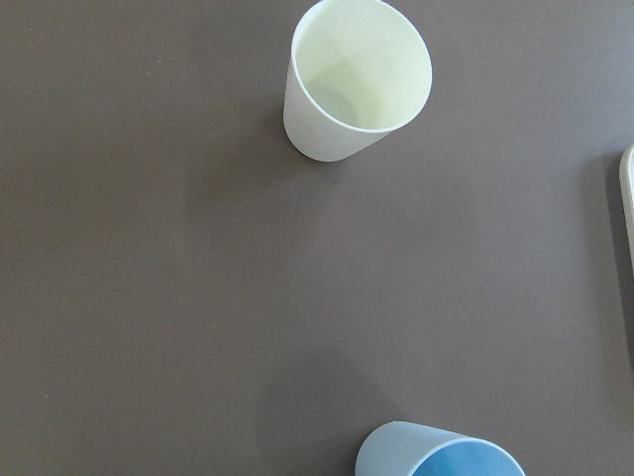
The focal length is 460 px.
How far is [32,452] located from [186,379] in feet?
0.29

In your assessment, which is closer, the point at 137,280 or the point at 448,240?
the point at 137,280

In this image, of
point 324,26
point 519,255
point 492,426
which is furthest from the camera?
point 519,255

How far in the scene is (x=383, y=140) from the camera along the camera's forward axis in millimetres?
328

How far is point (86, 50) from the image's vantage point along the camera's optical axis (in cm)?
28.5

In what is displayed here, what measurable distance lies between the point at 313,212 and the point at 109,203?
4.95 inches

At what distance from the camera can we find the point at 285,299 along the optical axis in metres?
0.29

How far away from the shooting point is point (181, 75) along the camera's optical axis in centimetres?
29.8

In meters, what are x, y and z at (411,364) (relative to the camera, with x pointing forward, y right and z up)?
(0.309, 0.063, -0.083)

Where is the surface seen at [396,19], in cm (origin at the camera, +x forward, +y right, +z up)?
(25.2, 4.3, 12.1)

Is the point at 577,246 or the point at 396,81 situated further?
the point at 577,246

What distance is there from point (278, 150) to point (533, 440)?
0.882 ft

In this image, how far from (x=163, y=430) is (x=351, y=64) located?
0.819 feet

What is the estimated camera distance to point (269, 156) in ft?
1.00

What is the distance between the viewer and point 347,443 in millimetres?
291

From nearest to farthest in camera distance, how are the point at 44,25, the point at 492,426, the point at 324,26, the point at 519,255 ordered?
the point at 324,26, the point at 44,25, the point at 492,426, the point at 519,255

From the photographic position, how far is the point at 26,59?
0.28 metres

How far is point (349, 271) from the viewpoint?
1.008 ft

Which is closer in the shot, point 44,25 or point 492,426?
point 44,25

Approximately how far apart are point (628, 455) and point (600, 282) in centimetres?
13.0

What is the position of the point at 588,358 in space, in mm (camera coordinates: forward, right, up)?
(345, 204, -88)

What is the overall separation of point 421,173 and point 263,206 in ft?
0.39

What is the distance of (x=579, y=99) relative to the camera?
1.242 feet
